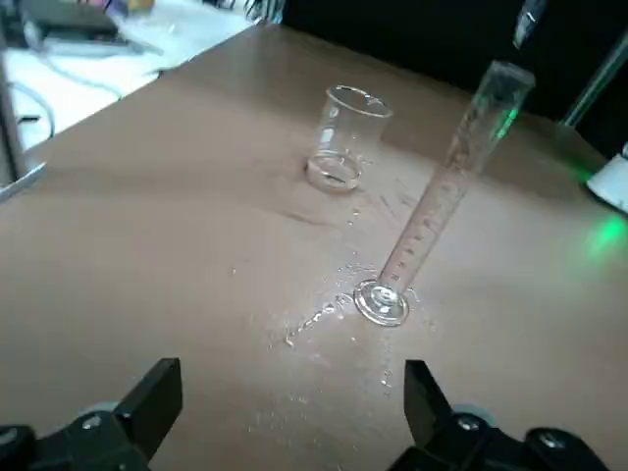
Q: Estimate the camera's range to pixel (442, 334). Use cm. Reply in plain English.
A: Pixel (442, 334) sits 38.8 cm from the camera.
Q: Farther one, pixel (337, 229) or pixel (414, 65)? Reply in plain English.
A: Of the two, pixel (337, 229) and pixel (414, 65), the farther is pixel (414, 65).
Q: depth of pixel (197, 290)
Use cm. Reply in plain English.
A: The distance from the camera to pixel (197, 290) is 34.6 cm.
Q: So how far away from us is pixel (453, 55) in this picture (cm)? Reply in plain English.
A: Relative to the camera, pixel (453, 55) sits at a depth of 132.8 cm.
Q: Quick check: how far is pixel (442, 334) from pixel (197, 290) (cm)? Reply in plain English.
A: The segment joining pixel (442, 334) and pixel (197, 290) has a length of 24.5 cm.
